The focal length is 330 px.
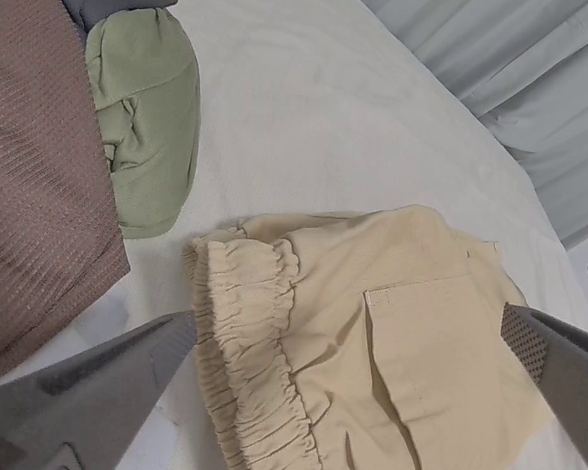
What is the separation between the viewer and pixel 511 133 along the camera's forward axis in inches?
45.50

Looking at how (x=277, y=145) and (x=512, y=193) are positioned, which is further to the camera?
(x=512, y=193)

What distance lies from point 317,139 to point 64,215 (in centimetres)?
23.0

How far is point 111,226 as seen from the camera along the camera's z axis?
133 millimetres

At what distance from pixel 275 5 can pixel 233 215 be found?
355 millimetres

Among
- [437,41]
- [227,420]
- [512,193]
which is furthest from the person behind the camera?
[437,41]

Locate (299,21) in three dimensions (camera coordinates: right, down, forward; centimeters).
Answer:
(0.0, -31.0, 41.2)

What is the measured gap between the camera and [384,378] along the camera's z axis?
0.523ft

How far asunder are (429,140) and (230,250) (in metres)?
0.488

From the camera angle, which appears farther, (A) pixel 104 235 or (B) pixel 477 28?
(B) pixel 477 28

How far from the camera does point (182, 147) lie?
0.570ft

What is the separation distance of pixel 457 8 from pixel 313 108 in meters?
0.936

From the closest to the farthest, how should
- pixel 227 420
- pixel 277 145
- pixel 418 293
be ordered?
pixel 227 420 → pixel 418 293 → pixel 277 145

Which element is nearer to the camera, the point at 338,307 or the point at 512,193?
the point at 338,307

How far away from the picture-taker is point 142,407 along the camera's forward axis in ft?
0.266

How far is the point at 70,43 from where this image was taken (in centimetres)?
12.3

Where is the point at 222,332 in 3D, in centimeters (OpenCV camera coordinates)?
(-3.0, 4.2, 14.0)

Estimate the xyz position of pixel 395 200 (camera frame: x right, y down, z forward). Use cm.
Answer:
(10.8, -3.4, 33.7)

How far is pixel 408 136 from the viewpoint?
463mm

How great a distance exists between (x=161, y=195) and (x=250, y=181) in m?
0.075

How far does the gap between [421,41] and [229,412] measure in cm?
119.1

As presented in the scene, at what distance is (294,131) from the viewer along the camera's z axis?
28.2cm

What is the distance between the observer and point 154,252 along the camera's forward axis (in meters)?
0.165
